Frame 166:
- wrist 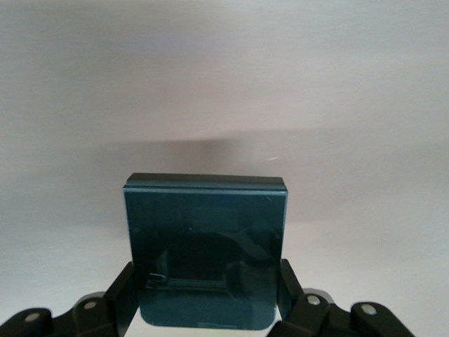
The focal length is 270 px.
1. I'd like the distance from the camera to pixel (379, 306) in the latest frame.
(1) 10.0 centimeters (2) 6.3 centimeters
(1)
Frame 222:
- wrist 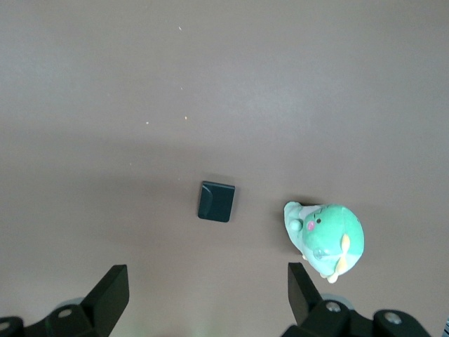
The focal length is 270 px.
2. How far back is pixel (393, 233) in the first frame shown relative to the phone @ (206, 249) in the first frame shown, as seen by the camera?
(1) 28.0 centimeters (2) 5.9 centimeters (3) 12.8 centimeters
(3)
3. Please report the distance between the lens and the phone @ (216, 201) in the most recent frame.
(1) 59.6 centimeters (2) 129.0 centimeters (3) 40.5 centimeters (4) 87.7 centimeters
(1)
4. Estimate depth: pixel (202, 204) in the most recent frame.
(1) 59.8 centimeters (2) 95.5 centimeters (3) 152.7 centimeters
(1)
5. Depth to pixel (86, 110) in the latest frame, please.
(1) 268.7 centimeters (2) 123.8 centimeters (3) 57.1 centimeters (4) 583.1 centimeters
(3)
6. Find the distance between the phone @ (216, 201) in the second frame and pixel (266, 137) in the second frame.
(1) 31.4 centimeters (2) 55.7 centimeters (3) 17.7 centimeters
(3)
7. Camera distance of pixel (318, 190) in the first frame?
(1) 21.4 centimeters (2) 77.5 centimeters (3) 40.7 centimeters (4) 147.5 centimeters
(1)
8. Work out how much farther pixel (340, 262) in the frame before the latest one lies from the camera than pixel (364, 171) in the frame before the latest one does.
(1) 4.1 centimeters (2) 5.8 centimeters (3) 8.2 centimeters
(2)
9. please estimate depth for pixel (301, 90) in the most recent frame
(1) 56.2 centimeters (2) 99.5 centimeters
(1)
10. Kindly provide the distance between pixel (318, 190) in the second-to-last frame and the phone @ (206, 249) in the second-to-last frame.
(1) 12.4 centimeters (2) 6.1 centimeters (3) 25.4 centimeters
(1)
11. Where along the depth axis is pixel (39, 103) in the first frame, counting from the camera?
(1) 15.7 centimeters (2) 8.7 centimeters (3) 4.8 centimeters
(1)
